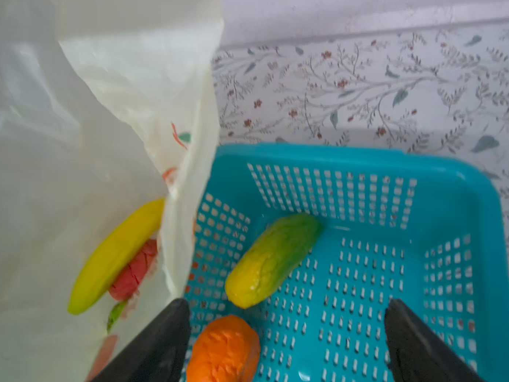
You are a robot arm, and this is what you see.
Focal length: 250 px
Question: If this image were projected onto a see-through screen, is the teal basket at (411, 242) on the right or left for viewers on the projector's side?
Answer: Right

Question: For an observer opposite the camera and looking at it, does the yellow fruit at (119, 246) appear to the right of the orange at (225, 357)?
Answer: Yes

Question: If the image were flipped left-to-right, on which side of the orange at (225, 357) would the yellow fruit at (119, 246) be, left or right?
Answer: Right

